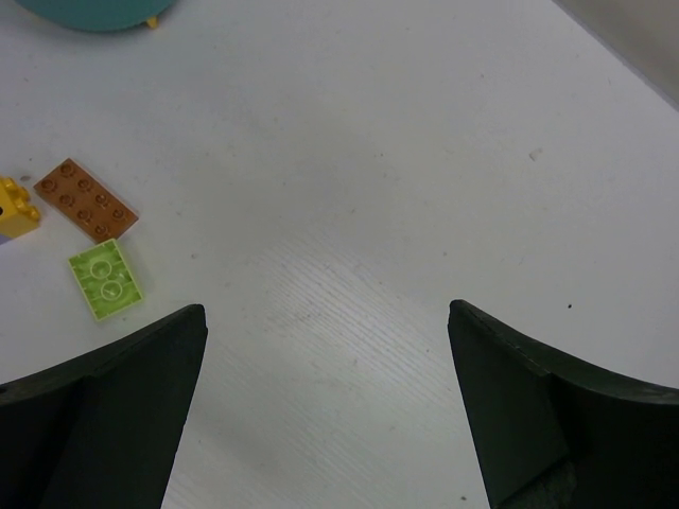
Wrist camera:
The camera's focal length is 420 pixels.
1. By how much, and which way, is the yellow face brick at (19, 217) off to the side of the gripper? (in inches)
8.0 inches left.
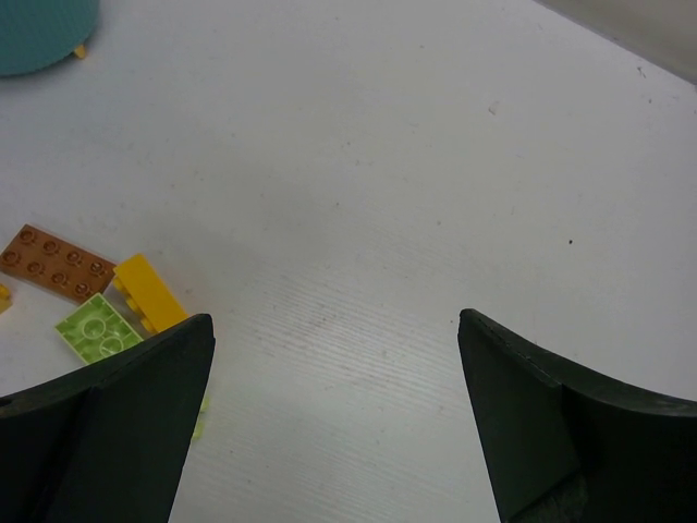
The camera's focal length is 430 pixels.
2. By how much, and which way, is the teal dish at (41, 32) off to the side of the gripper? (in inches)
7.9 inches left.
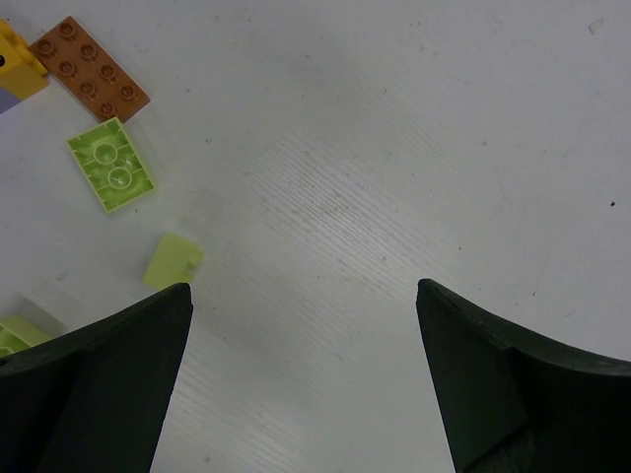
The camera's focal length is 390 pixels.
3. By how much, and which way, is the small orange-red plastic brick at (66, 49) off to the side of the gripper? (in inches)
5.7 inches left.
